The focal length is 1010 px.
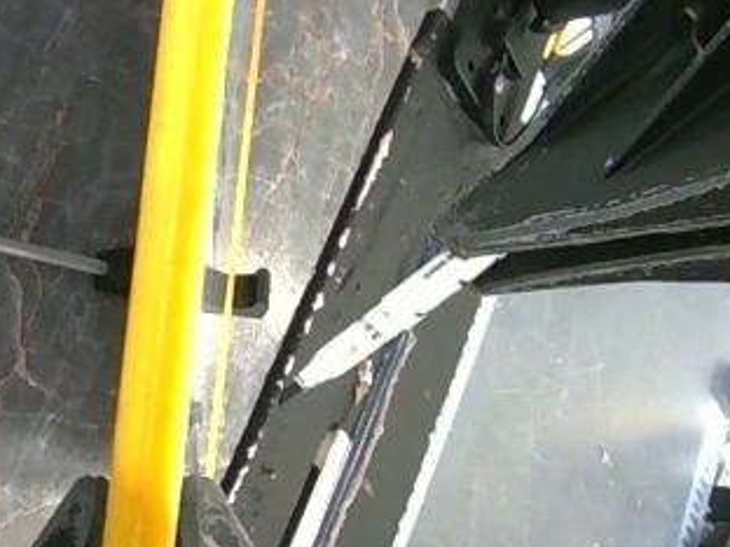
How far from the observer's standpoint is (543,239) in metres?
0.244

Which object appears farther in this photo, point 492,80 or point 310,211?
point 492,80

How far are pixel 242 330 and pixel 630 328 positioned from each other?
1.266 feet

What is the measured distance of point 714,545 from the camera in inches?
32.54

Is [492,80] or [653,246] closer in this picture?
[653,246]

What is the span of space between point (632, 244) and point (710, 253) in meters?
0.016

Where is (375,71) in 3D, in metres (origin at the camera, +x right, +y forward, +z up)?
(0.002, 0.481, 0.091)

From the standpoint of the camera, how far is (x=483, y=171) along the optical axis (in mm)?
558

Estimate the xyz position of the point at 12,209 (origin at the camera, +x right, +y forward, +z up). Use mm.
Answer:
(-113, 313, 21)

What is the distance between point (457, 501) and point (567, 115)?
0.322m

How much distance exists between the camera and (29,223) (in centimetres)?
31.9

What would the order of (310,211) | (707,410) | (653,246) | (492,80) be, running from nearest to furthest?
(653,246) < (310,211) < (492,80) < (707,410)

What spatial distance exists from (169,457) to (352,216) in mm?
369

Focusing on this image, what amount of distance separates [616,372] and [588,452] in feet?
0.206

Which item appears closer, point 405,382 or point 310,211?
point 310,211

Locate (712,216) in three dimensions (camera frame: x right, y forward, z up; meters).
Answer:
(0.071, 0.232, 0.011)

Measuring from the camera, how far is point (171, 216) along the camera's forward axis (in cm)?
10.1

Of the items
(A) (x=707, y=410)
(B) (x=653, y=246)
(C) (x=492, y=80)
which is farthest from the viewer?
(A) (x=707, y=410)

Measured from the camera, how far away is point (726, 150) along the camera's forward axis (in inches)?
9.22

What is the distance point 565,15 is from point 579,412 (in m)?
0.238

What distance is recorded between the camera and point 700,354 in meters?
0.832

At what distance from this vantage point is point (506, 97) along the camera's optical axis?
0.563 m

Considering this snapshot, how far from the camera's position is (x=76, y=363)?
13.14 inches
